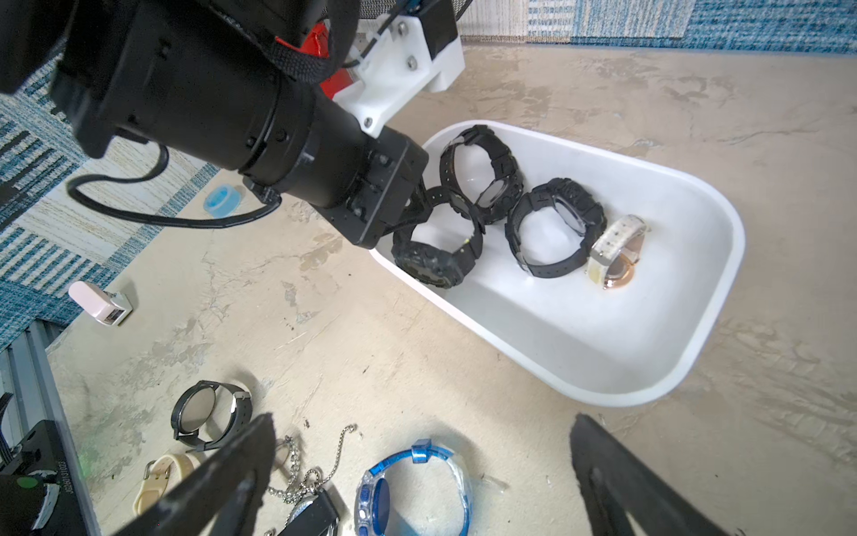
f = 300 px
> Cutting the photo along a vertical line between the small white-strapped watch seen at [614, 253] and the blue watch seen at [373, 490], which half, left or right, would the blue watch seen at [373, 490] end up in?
left
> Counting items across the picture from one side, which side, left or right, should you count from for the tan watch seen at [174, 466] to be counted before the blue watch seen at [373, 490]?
left
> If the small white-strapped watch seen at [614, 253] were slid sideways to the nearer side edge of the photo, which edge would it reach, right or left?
right
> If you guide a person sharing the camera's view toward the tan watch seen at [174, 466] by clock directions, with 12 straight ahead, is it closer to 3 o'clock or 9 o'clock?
9 o'clock
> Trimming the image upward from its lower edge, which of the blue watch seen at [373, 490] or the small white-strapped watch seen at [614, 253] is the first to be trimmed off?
the blue watch
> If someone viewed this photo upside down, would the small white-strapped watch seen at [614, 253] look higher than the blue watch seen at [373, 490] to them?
no
